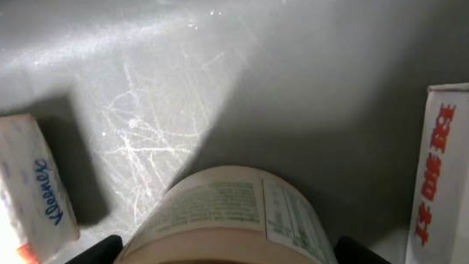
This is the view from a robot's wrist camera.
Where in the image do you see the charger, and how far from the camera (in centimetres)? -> There isn't a charger in this view.
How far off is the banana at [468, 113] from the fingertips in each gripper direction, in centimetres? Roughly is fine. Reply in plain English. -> This photo doesn't show any banana.
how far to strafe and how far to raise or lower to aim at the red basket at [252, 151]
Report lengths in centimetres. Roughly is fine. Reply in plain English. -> I can't find the red basket in this picture.
